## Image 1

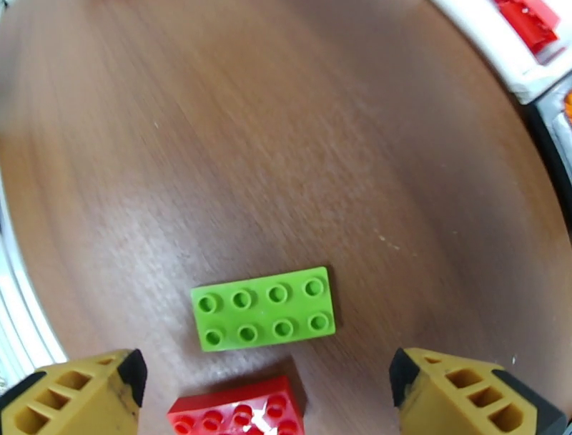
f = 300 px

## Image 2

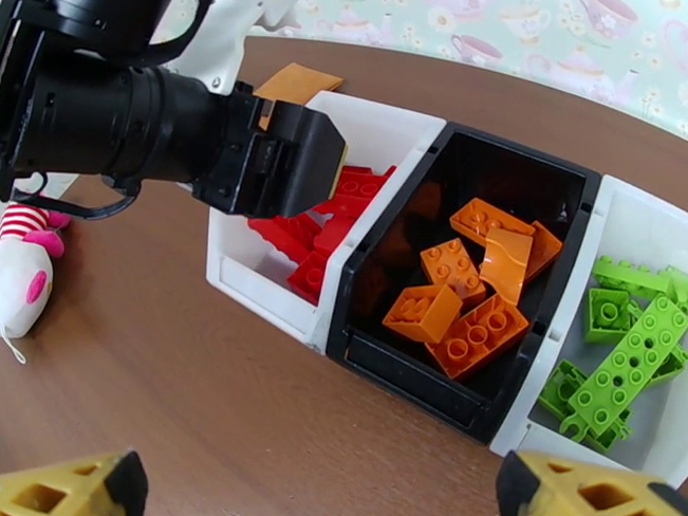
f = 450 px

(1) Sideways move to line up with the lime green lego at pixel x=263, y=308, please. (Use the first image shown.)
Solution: left: 0.8 cm
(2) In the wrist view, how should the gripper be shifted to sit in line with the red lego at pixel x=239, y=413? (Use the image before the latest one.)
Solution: left: 1.9 cm, down: 4.6 cm
